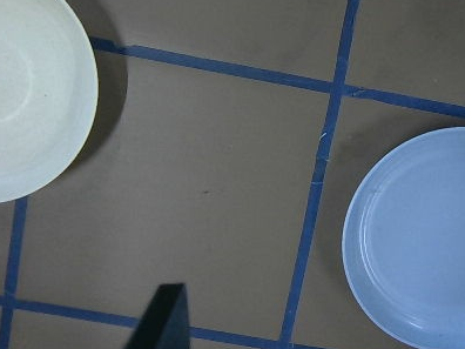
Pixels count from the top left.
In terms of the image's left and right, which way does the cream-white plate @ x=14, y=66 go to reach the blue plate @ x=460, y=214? Right
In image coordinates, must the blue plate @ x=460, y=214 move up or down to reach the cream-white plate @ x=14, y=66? Up
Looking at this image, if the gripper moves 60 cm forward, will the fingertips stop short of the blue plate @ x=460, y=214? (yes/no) No
